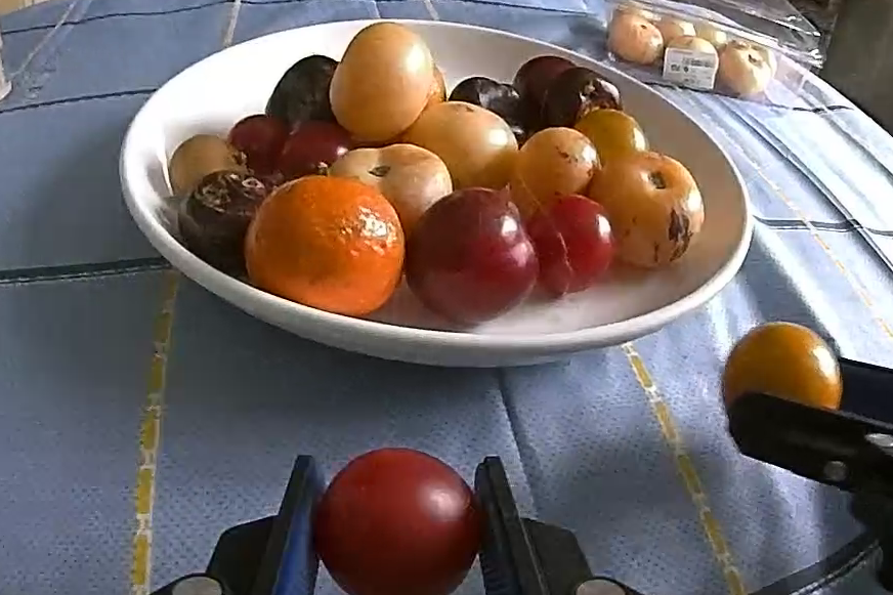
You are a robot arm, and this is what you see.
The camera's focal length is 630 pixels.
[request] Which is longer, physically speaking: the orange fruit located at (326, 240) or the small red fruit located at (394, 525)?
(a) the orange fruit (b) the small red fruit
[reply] a
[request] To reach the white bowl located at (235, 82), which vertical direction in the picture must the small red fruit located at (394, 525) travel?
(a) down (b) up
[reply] b
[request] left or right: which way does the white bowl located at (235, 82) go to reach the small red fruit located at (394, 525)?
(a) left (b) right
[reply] b
